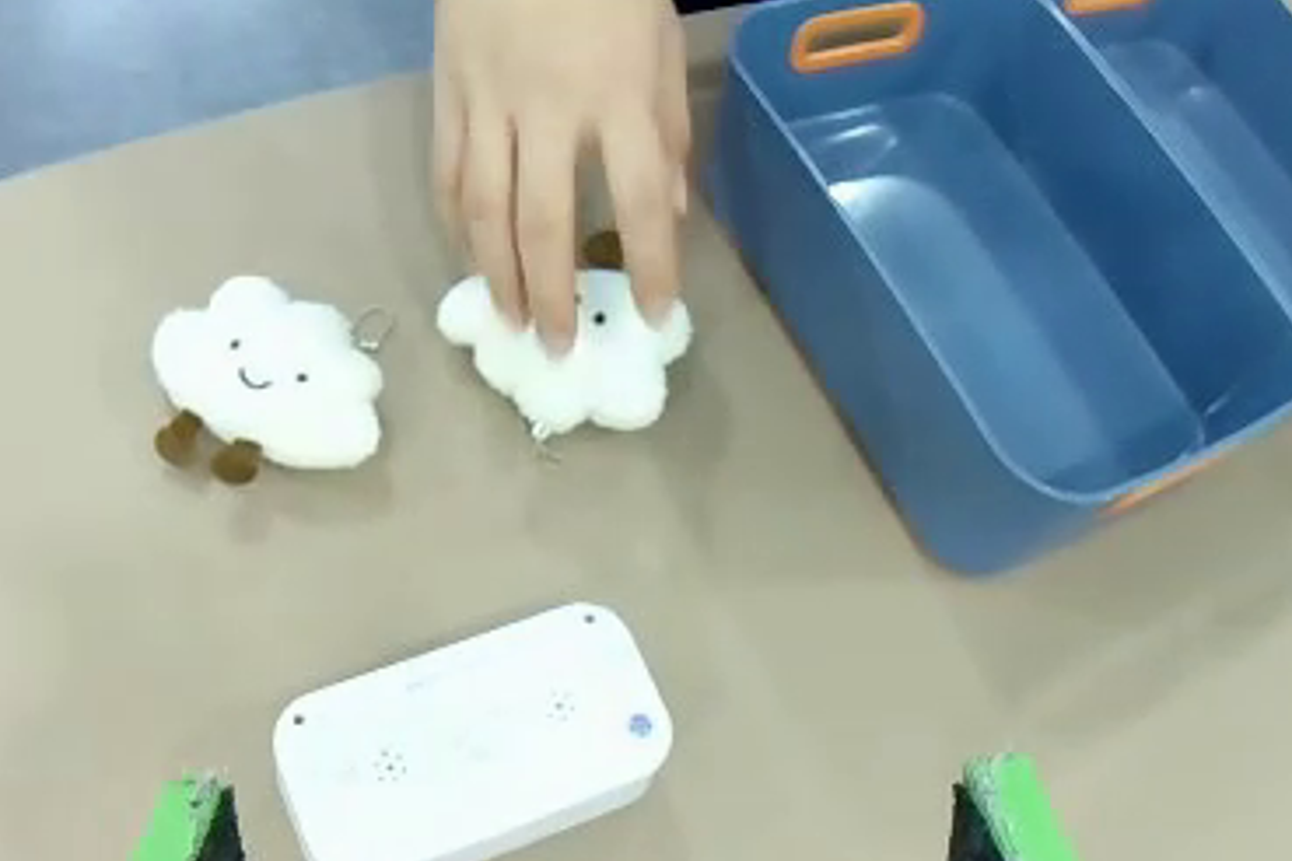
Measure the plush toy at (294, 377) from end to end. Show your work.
Physical span ~ 9.2 cm
Edge pixels: (160, 383), (380, 374)
Span in the image = sqrt((380 - 160)**2 + (383 - 374)**2) = 220 px
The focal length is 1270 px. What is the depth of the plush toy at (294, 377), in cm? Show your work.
Distance = focal length * physical span / span in the image = 1270 * 9.2 / 220 = 53.1 cm
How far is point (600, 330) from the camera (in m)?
0.530
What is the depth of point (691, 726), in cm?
49.9
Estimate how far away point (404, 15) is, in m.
1.868
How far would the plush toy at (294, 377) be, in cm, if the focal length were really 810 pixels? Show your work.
Distance = focal length * physical span / span in the image = 810 * 9.2 / 220 = 33.9 cm
